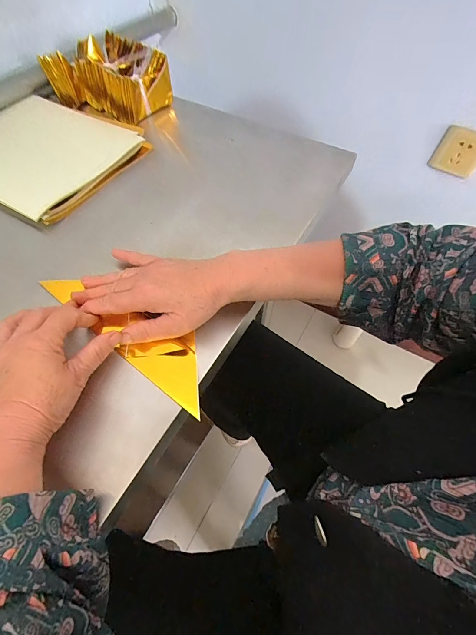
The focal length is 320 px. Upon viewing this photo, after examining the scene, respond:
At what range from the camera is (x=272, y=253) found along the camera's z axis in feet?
1.065

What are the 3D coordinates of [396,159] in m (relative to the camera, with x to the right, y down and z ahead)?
(0.357, -0.355, 0.711)

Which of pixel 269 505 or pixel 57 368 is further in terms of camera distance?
pixel 269 505

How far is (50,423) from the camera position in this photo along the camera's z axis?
0.790 ft

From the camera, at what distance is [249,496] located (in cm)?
89.7

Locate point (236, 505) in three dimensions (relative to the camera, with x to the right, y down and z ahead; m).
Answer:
(-0.003, 0.532, 0.894)

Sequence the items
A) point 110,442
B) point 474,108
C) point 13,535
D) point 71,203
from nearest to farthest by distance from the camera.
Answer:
1. point 13,535
2. point 110,442
3. point 71,203
4. point 474,108

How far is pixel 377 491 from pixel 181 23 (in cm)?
97.1

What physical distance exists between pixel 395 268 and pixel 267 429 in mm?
315

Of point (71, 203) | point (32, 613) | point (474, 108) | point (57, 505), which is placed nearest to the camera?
point (32, 613)

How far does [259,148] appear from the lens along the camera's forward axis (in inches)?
20.18

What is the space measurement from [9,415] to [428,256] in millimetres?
373

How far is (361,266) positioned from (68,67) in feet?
1.891

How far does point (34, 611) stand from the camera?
0.547 feet

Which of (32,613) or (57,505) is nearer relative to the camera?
(32,613)

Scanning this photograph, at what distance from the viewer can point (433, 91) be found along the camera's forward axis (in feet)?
1.741

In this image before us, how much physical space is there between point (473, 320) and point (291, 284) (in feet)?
0.504

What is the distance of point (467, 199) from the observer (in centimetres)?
76.6

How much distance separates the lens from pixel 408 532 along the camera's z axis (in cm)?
20.2

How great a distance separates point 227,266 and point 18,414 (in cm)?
21.0

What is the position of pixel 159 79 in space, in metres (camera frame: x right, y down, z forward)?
(-0.134, -0.403, 0.536)

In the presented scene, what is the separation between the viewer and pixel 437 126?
625 millimetres

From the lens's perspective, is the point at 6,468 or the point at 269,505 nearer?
the point at 6,468
